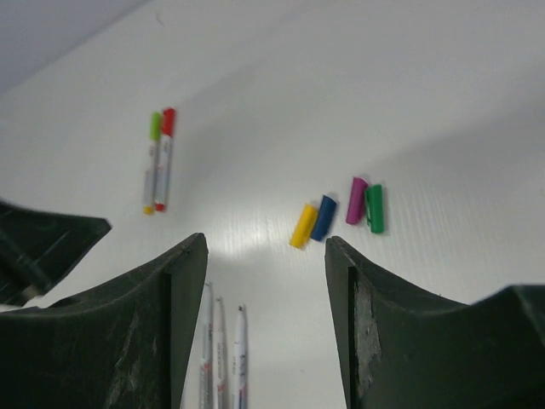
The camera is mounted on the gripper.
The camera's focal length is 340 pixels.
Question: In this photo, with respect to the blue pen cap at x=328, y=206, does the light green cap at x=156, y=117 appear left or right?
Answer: left

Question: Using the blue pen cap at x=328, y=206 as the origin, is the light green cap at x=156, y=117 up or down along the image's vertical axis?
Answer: up

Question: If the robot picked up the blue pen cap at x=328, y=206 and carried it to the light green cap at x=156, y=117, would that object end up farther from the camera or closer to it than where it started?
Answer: farther

